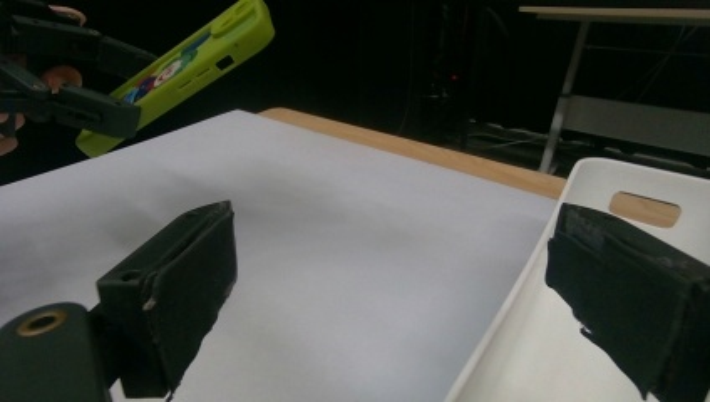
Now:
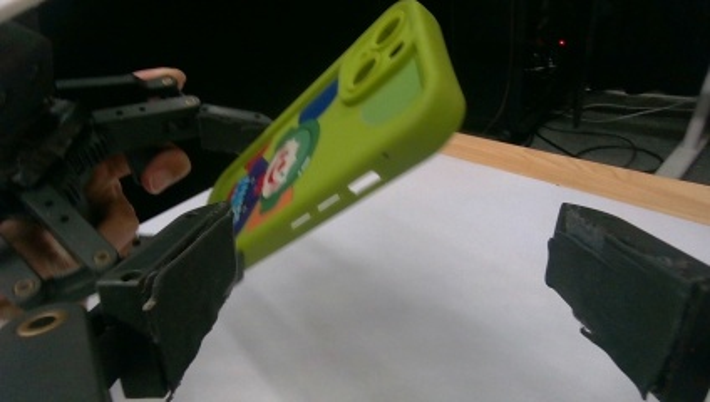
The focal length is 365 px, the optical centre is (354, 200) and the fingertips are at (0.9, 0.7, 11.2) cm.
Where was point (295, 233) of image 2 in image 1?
[182, 93]
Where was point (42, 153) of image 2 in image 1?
out of view
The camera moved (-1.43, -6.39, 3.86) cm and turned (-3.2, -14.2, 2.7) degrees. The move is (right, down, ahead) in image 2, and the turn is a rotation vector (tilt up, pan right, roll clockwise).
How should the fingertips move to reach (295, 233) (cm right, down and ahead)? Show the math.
In image 1: (182, 93)
Lens distortion: small
Corrected for the turn = (182, 93) rotated by (3.2, 14.2, -2.7) degrees = (276, 86)
Shift in y = 86 − 233 = -147 px
Pixels from centre = 86 − 200 = -114 px
Depth = (focal length × move down − pixels from centre × move ahead) ÷ shift = (365 × (-6.39) − (-114) × 3.86) ÷ (-147) = (-2332.35 − (-440.04)) ÷ (-147) = -1892.31 ÷ (-147) = 12.9 cm
Right of the camera = (x − centre x) × depth ÷ focal length = (295 − 354) × 12.9 ÷ 365 = -2.1 cm
Down from the camera = (y − centre y) × depth ÷ focal length = (233 − 200) × 12.9 ÷ 365 = 1.2 cm
Offset = (right, down, depth) − fingertips = (-2.1, 1.2, 12.9) − (0.9, 0.7, 11.2) = (-3.0, 0.5, 1.7) cm
Is that point where the fingertips would close? maybe
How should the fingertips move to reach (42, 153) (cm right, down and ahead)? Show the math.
In image 1: out of view, so can't triangulate
Estimated depth ≈ 14.7 cm
Right of the camera = (x − centre x) × depth ÷ focal length = (42 − 354) × 14.7 ÷ 365 = -12.6 cm
Down from the camera = (y − centre y) × depth ÷ focal length = (153 − 200) × 14.7 ÷ 365 = -1.9 cm
Offset = (right, down, depth) − fingertips = (-12.6, -1.9, 14.7) − (0.9, 0.7, 11.2) = (-13.5, -2.6, 3.5) cm
Is that point where the fingertips would close? no
